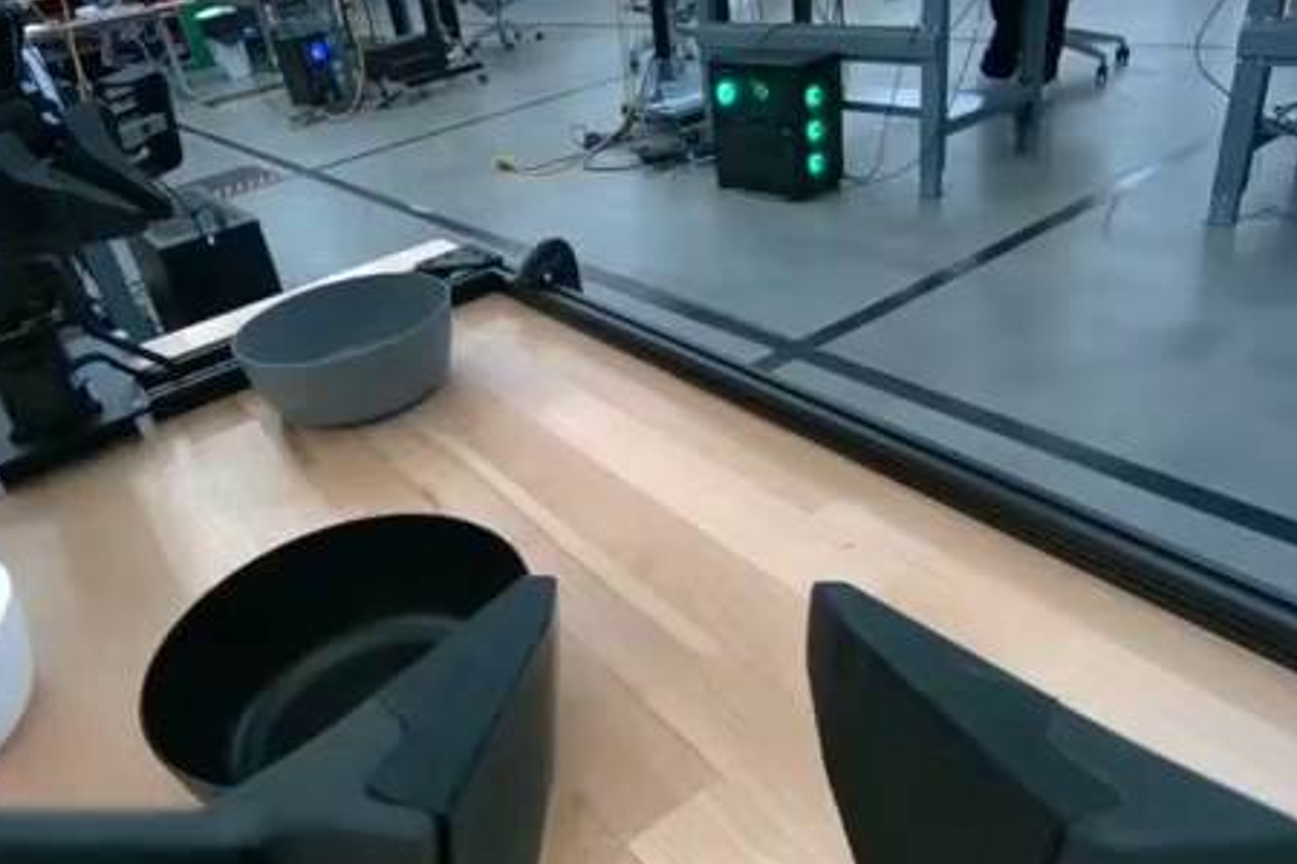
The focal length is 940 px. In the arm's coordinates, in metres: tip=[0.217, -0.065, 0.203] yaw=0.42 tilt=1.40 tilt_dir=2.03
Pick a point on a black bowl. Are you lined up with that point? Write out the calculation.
Black bowl: at (333, 611)
Going straight down, the gripper lands: below the image
Offset right in the image ≈ -0.181 m
Offset up in the image ≈ 0.265 m
Image right, in the arm's axes = (cos(yaw), sin(yaw)) = (cos(0.42), sin(0.42)) = (0.913, 0.408)
Image up, in the arm's axes = (-sin(yaw), cos(yaw)) = (-0.408, 0.913)
Move = offset right × image right + offset up × image up = -0.181 × (0.913, 0.408) + 0.265 × (-0.408, 0.913) = (-0.273, 0.168) m
New position = tip + move = (0.217, -0.065) + (-0.273, 0.168) = (-0.056, 0.103) m
Distance to move = √((-0.273)² + 0.168²) = 0.321 m
Lined up (within 0.02 m)? 0.321 ≥ 0.02, so no
